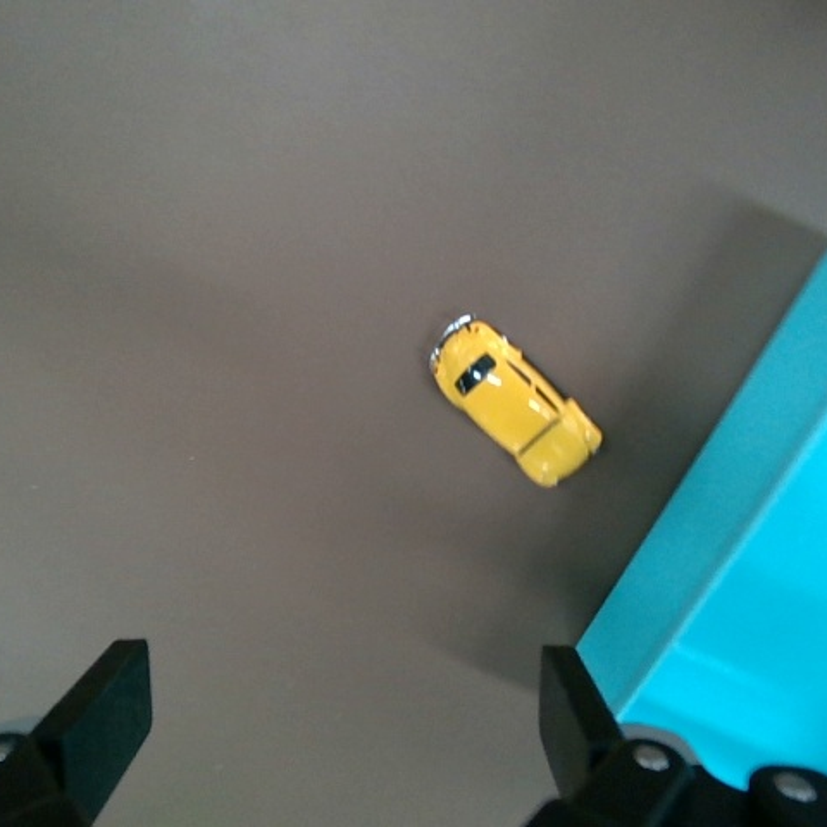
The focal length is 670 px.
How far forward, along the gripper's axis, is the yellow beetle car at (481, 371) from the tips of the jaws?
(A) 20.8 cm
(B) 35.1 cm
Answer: (A) 20.8 cm
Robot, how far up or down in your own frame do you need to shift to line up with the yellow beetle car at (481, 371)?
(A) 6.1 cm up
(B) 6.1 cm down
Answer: (A) 6.1 cm up
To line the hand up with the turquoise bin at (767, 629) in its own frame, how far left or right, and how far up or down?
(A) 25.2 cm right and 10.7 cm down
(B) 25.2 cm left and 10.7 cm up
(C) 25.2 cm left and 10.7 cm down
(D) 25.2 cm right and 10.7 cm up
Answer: (A) 25.2 cm right and 10.7 cm down
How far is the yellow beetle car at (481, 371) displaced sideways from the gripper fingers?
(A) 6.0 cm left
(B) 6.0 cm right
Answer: (B) 6.0 cm right
